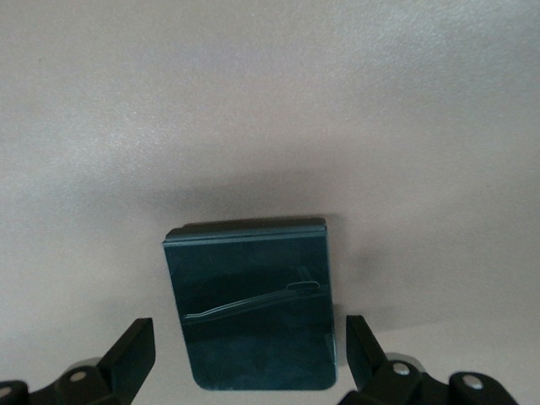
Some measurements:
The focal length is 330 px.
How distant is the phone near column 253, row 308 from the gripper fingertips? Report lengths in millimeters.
My estimate: 34 millimeters.

